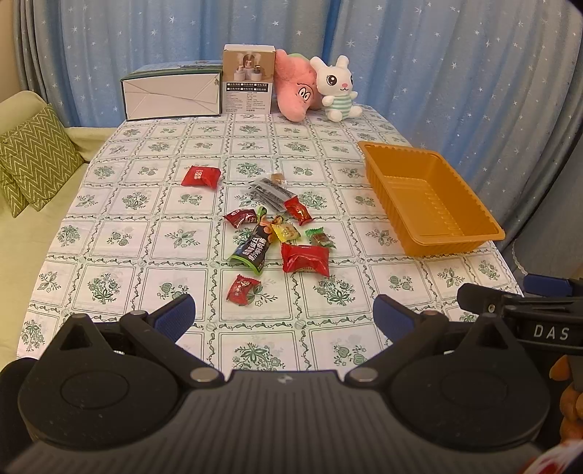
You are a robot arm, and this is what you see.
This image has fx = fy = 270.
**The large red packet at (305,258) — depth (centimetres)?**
33.2 cm

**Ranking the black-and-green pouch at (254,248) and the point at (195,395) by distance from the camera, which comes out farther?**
the black-and-green pouch at (254,248)

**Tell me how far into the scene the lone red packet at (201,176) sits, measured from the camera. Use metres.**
0.437 m

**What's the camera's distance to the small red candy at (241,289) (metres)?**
0.306 m

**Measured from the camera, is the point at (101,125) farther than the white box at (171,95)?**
yes

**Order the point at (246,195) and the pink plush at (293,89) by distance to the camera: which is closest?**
the point at (246,195)

